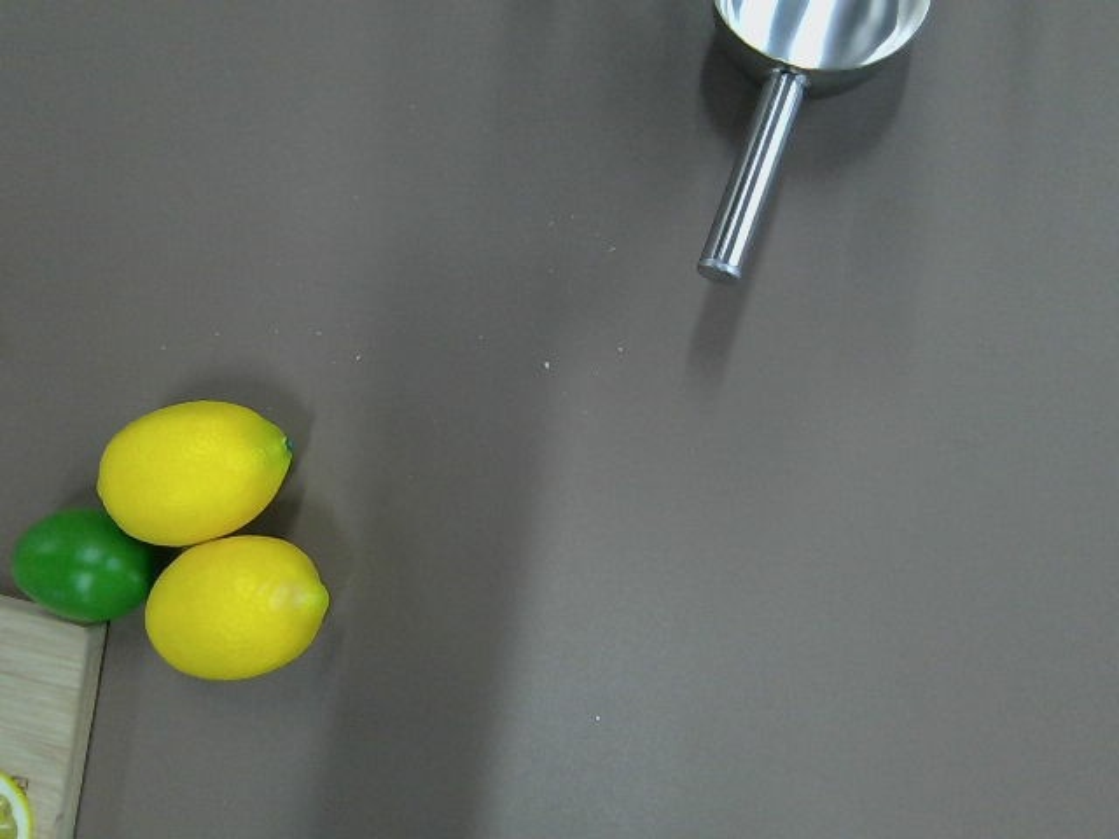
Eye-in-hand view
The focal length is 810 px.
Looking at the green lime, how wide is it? approximately 63 mm
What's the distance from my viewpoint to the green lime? approximately 381 mm
